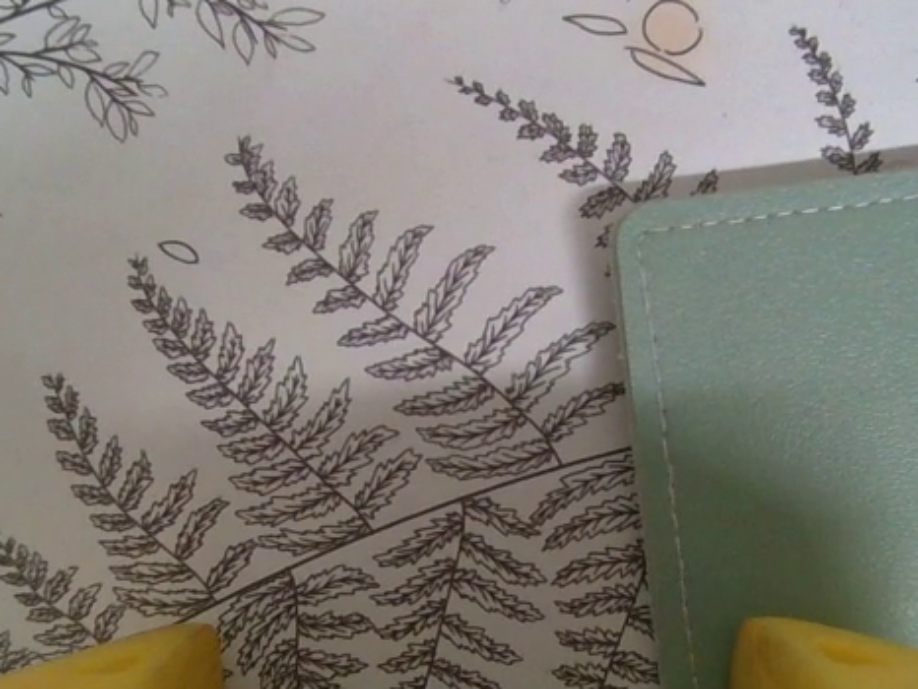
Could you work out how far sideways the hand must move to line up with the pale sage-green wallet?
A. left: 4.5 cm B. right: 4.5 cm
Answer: B. right: 4.5 cm
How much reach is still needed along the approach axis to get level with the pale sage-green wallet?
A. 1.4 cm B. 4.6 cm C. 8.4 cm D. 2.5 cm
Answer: A. 1.4 cm
